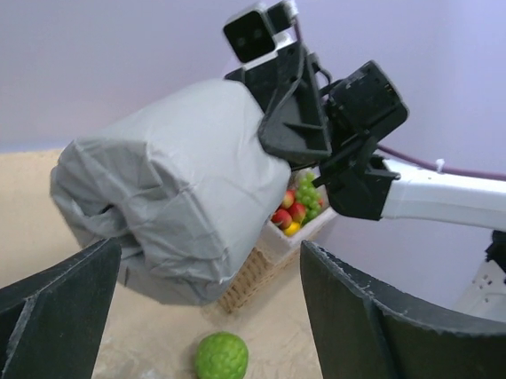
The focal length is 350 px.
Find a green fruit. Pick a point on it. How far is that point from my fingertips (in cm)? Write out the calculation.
Where the fingertips would meet: at (208, 247), depth ≈ 14.8 cm
Green fruit: at (220, 360), depth ≈ 45.0 cm
Ahead = object depth − fingertip depth = 45.0 − 14.8 = 30.2 cm
Right of the fingertips ≈ -0.1 cm
Down from the fingertips ≈ 19.9 cm
Straight-line distance = √(ahead² + right² + down²) = √(30.2² + (-0.1)² + 19.9²) = 36.2 cm
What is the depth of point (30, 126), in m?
0.638
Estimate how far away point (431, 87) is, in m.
0.722
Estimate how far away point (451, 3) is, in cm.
68.0
